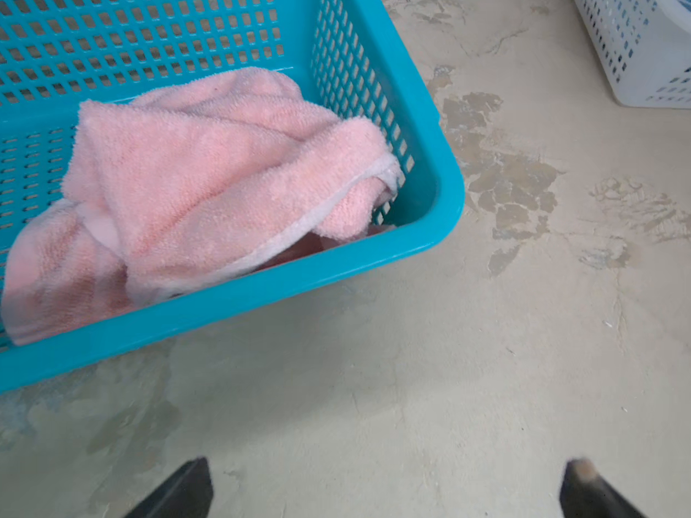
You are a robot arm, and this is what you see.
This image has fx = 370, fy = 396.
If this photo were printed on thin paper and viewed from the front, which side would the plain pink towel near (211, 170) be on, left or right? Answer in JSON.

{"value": "left"}

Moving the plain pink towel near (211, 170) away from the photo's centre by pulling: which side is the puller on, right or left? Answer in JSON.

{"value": "left"}

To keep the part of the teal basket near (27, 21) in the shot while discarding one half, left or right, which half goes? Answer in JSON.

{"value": "right"}

